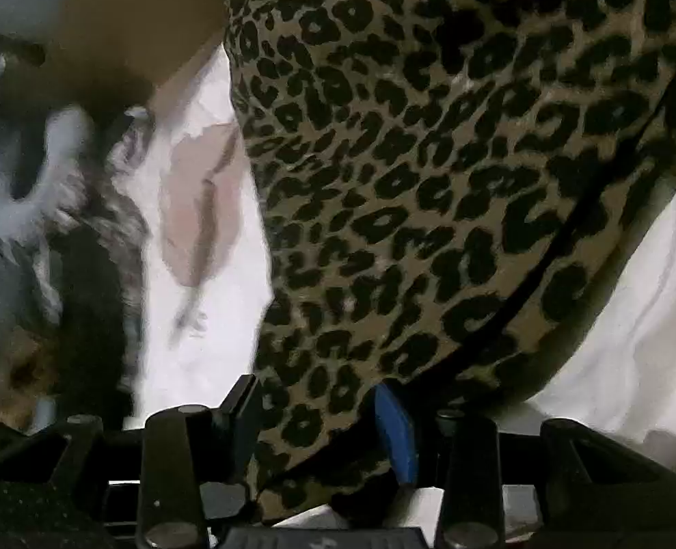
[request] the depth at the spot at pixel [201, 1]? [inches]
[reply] 22.8
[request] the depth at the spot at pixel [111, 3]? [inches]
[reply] 22.7
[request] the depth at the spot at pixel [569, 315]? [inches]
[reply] 7.1
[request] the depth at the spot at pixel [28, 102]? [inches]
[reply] 31.2
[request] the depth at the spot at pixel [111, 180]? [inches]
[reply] 29.2
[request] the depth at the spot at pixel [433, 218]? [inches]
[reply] 9.1
